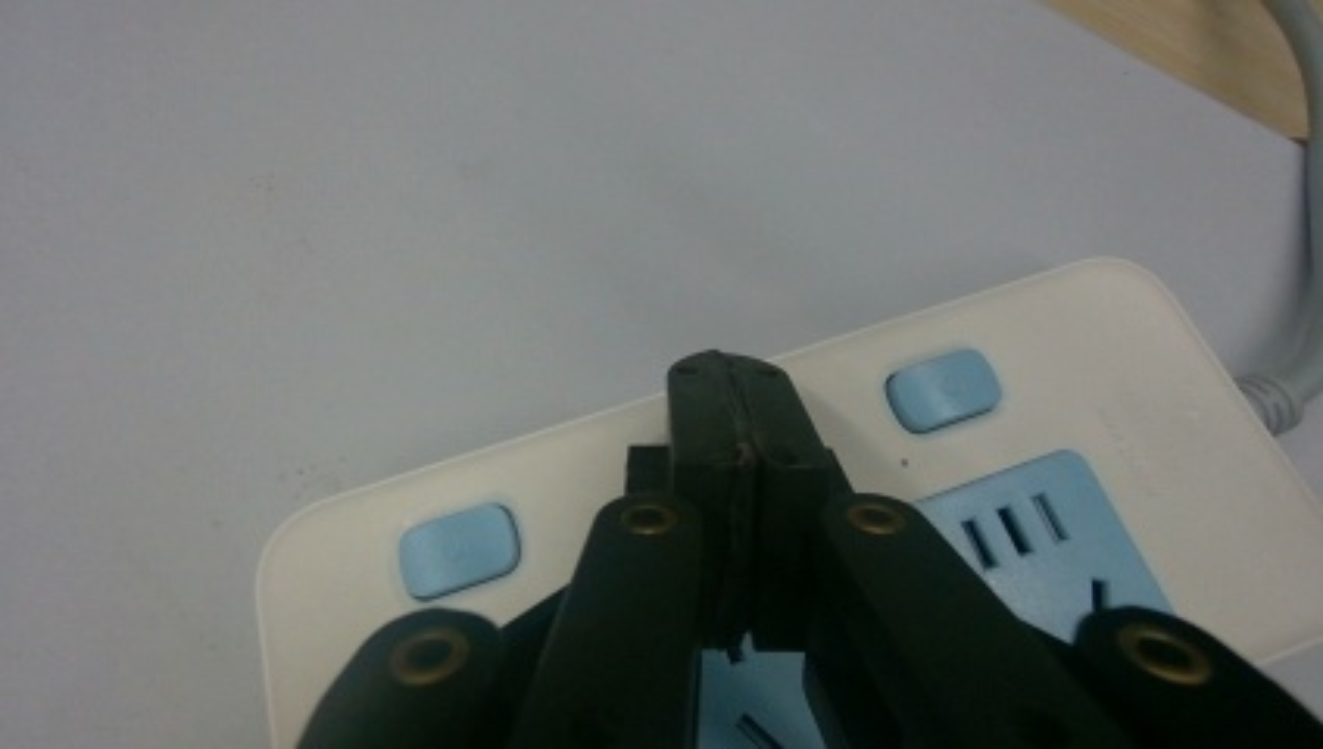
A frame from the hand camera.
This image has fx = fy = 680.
Suppose a toy car drives from the blue switch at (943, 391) straight to the photo's left side. Does it have to cross the middle of the photo?
yes
With the camera turning leftward, would whatever is at the centre of the current view leave the shot later or earlier than the blue switch?
later
